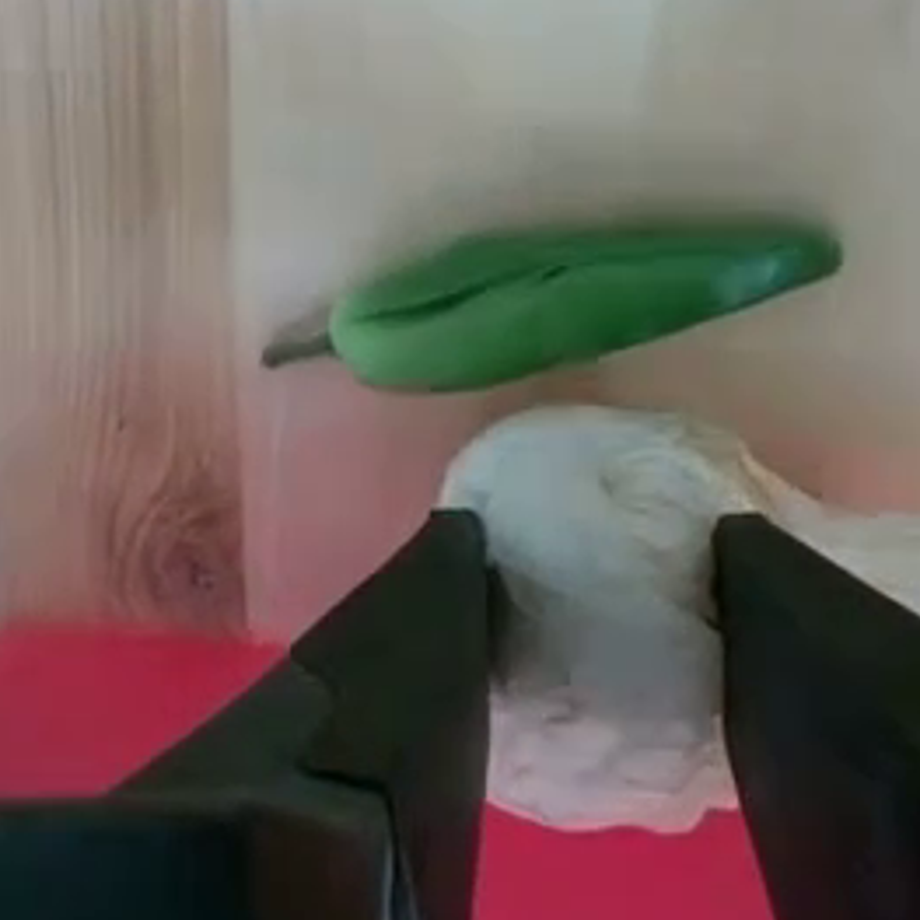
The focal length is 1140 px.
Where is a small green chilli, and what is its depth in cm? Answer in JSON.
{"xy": [557, 299], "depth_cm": 11.7}
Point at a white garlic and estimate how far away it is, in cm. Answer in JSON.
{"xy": [680, 592], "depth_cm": 10.3}
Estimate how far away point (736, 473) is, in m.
0.112
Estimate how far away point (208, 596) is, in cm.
15.1
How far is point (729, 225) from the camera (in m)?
0.125
